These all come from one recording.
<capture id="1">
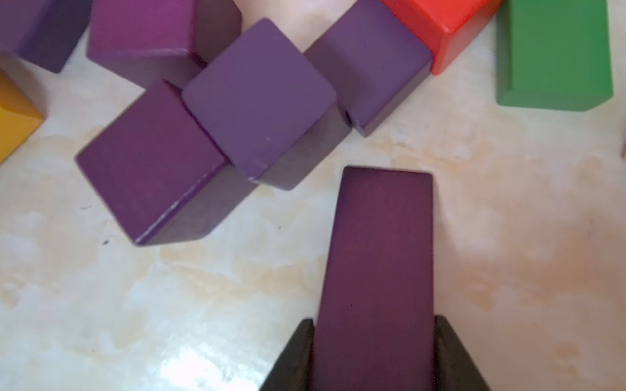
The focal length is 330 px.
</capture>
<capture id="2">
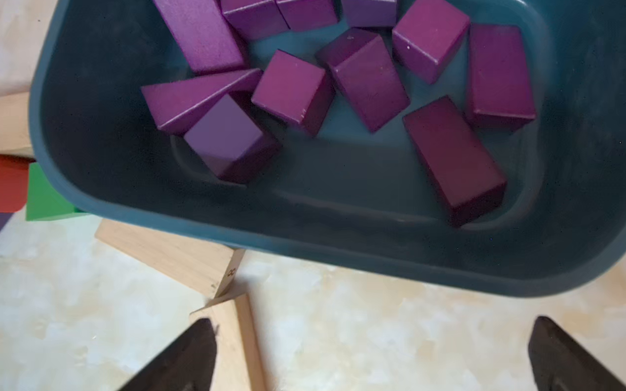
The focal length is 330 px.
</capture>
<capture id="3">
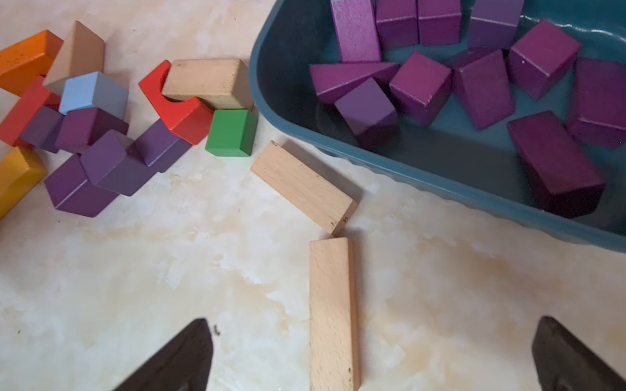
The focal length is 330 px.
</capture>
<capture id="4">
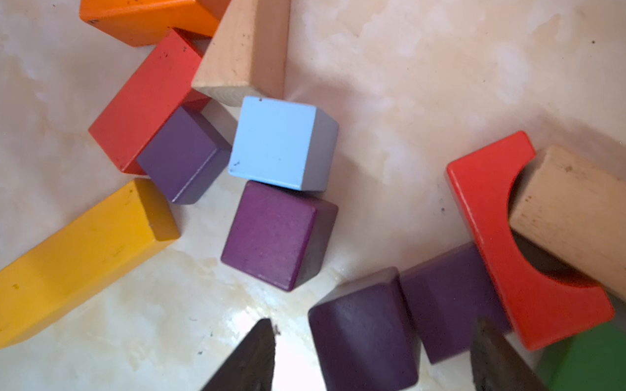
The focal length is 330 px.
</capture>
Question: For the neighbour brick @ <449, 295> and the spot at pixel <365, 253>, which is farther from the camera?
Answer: The spot at pixel <365, 253> is farther.

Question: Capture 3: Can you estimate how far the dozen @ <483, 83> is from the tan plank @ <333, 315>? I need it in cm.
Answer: The distance is about 15.6 centimeters.

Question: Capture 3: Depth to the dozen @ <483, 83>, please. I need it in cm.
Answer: Approximately 18.5 centimeters.

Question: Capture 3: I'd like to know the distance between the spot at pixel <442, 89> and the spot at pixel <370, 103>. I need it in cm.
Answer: Just about 4.6 centimeters.

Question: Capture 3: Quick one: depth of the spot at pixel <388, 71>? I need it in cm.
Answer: 20.8 centimeters or so.

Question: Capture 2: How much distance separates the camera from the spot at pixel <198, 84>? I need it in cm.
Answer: Somewhere near 17.7 centimeters.

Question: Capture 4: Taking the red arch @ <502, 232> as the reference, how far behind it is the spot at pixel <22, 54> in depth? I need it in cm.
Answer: By about 11.0 centimeters.

